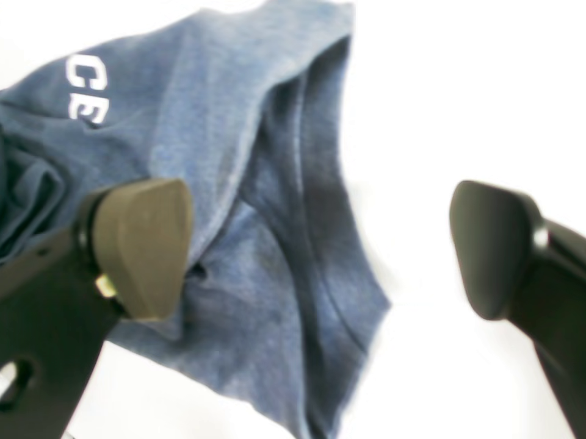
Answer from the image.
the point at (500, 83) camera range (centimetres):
10.5
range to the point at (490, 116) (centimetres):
10.7
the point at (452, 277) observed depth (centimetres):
11.5
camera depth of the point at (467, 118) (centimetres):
11.1
